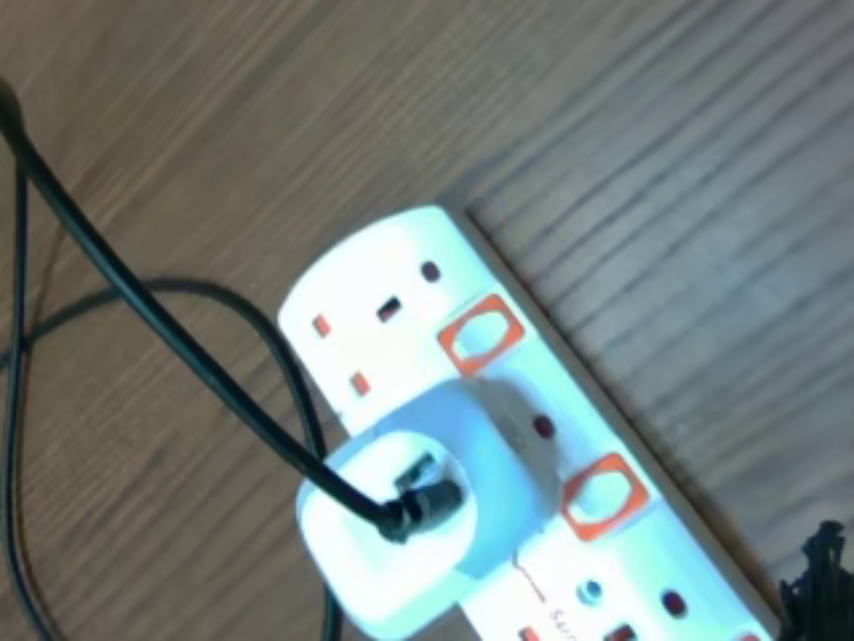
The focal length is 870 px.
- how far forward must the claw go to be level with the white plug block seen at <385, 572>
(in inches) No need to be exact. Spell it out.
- four inches
